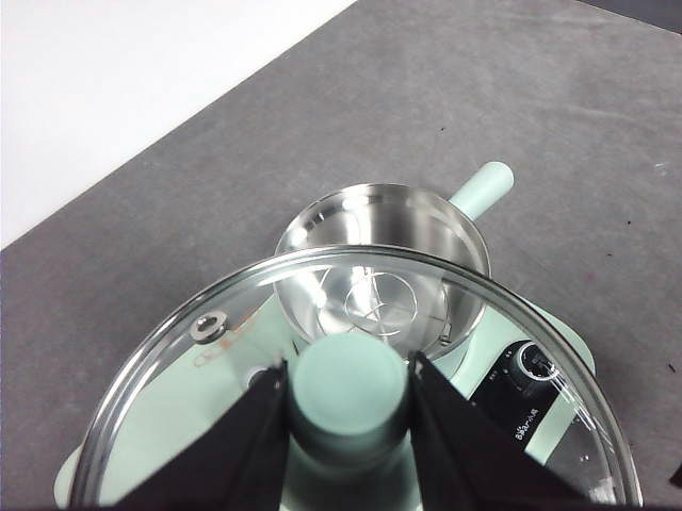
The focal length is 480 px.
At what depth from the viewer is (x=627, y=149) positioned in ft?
1.922

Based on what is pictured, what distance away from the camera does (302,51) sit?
2.396 ft

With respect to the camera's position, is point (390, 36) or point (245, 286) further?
point (390, 36)

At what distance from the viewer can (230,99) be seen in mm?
675

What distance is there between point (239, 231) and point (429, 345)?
0.316 meters

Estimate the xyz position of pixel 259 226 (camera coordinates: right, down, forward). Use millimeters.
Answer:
(-102, -34, 550)

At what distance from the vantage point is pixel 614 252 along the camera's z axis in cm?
50.7

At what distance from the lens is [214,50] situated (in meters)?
0.635

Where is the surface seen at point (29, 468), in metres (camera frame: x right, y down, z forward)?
(-0.278, 0.186, 0.420)

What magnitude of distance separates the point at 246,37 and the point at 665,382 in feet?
2.075

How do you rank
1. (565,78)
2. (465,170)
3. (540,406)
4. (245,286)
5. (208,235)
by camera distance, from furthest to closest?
(565,78)
(465,170)
(208,235)
(540,406)
(245,286)

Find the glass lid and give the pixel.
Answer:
(352, 320)

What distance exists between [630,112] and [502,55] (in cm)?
19.0

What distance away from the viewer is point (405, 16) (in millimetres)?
768

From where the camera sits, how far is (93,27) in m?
0.501

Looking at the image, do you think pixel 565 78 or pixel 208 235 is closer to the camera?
pixel 208 235

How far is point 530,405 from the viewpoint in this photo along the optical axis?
1.206 feet

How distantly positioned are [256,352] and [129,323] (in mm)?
316
